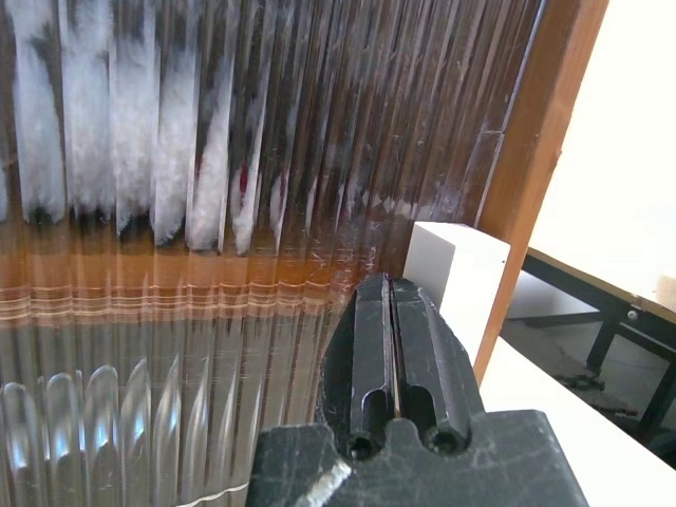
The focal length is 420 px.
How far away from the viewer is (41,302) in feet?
0.356

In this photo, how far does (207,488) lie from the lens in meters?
0.153

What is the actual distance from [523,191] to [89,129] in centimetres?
11.7

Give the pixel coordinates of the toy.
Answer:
[210, 195]

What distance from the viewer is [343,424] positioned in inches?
2.52

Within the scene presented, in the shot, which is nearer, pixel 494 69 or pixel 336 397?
pixel 336 397

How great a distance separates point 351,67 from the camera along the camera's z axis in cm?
10.9

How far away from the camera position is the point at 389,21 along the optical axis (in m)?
0.108

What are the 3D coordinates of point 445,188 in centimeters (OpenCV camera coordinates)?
(3.5, -2.0, 12.8)

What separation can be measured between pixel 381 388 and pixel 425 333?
0.015 meters

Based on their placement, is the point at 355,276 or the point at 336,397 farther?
the point at 355,276

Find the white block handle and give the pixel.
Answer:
(455,278)

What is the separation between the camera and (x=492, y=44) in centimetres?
11.7

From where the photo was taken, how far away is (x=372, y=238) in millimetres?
128

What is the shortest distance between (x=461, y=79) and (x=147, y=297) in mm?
110

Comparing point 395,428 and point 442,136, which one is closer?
point 395,428

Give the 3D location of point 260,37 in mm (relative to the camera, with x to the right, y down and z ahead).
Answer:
(-17, -52, 99)

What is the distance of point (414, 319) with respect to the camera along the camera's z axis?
0.084 metres

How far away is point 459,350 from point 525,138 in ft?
0.246
